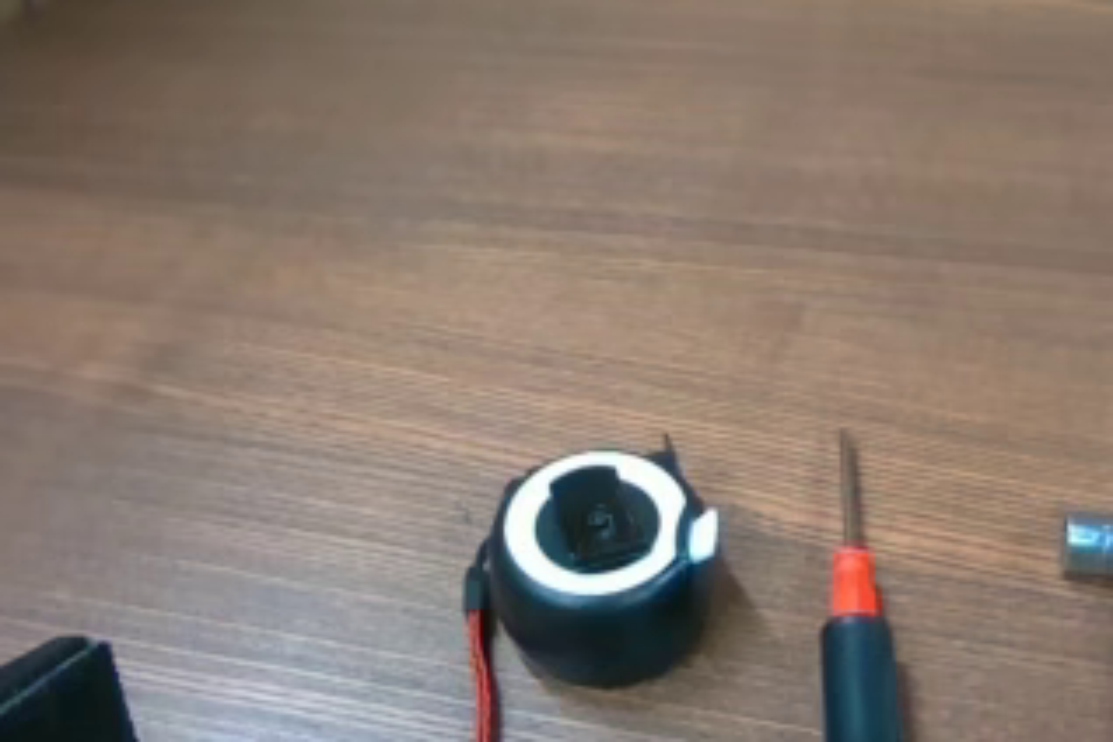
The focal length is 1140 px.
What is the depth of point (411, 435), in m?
0.35
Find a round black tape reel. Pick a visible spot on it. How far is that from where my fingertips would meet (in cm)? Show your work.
Where the fingertips would meet: pixel (666, 692), depth ≈ 9.5 cm
Round black tape reel: pixel (607, 530), depth ≈ 27.2 cm
Forward = object depth − fingertip depth = 27.2 − 9.5 = 17.7 cm
Right of the fingertips ≈ -1.6 cm
Down from the fingertips ≈ 2.4 cm
Distance = √(forward² + right² + down²) = √(17.7² + (-1.6)² + 2.4²) = 17.9 cm
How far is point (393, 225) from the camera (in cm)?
43.9
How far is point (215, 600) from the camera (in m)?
0.30
